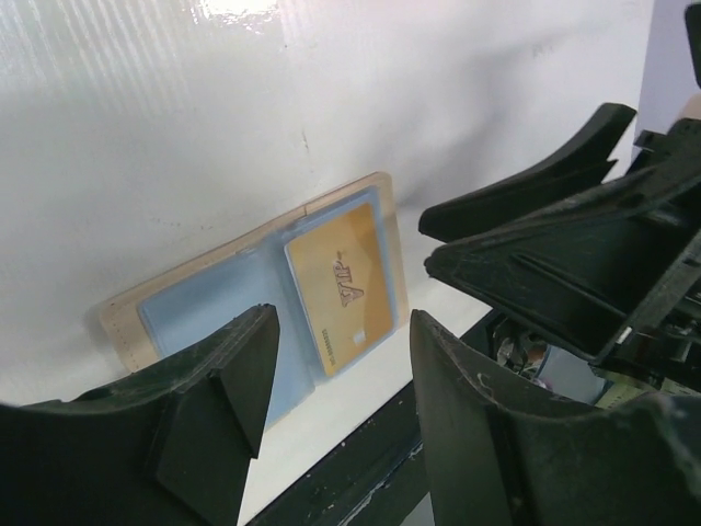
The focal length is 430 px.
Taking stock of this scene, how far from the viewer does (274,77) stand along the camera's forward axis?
185 mm

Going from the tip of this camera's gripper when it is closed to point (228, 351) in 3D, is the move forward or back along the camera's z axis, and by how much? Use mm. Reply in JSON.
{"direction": "back", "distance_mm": 50}

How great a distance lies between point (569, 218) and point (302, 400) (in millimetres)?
164

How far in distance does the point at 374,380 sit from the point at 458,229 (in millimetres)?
120

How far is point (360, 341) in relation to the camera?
25.3 centimetres

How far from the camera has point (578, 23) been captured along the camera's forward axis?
0.363 meters

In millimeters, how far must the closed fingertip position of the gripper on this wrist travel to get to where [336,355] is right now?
98

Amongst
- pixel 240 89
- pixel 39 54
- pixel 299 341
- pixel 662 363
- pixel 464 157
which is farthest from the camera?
pixel 662 363

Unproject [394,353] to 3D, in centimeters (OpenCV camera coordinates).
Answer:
(2.8, 6.0, 29.9)

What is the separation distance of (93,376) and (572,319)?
0.644 ft

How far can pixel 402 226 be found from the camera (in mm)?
268

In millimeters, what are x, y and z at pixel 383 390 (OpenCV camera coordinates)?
(20, 87, 302)

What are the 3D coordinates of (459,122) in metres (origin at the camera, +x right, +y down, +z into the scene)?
(0.069, -0.096, 0.283)

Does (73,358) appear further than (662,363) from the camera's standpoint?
No

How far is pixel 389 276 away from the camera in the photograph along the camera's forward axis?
26.0cm

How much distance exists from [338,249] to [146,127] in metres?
0.106

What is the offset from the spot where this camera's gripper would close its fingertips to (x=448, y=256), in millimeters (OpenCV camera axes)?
(44, -21, 32)

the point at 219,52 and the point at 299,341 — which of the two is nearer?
the point at 219,52

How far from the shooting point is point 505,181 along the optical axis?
8.97 inches

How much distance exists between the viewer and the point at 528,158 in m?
0.360

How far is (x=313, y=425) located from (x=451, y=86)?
0.227 metres

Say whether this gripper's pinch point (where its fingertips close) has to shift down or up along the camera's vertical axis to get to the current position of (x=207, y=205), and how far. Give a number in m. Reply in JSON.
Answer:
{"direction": "up", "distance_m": 0.042}

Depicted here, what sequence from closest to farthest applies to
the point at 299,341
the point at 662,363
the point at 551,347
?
the point at 299,341 → the point at 662,363 → the point at 551,347

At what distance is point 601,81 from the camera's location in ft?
1.396

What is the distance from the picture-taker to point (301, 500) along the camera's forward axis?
27.0 cm

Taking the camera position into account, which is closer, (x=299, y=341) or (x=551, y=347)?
(x=299, y=341)

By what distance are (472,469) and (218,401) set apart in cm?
5.1
